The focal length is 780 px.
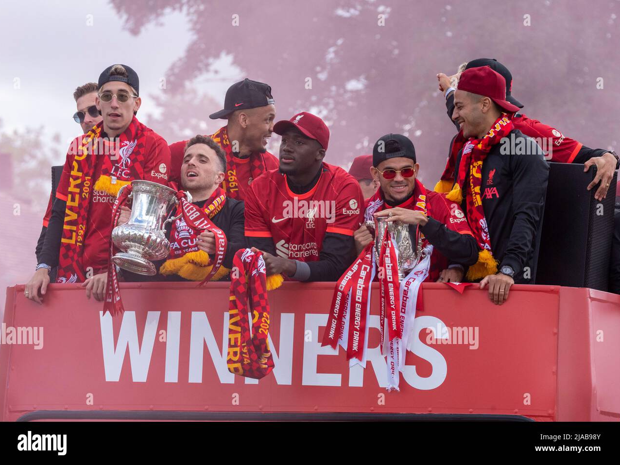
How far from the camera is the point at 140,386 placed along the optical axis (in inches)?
189

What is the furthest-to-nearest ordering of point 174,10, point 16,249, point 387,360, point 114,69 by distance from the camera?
point 16,249
point 174,10
point 114,69
point 387,360

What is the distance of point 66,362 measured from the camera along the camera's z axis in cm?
499

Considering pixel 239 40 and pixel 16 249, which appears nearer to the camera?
pixel 239 40

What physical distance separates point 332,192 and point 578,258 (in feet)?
5.10

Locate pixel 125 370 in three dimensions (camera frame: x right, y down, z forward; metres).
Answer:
(-1.15, 0.86, 4.86)

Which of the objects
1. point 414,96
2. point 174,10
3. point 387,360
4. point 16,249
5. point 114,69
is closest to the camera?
point 387,360

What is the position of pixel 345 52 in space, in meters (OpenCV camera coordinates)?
(0.73, -3.69, 15.98)

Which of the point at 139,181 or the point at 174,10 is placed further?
the point at 174,10

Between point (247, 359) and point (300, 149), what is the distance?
143 cm

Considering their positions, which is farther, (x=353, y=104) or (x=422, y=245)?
(x=353, y=104)

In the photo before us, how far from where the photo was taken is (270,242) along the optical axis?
497cm

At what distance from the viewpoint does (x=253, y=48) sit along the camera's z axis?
16639 mm

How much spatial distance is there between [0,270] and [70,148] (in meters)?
18.0

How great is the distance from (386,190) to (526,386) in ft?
4.80

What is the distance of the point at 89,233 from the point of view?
538 centimetres

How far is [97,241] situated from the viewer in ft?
17.6

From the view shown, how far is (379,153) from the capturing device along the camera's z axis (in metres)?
4.93

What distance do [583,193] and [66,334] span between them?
132 inches

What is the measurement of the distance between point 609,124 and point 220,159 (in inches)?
406

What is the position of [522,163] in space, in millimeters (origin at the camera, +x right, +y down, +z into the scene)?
(1281, -413, 4705)

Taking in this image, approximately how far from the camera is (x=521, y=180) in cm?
467

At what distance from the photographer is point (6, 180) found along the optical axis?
80.6 ft
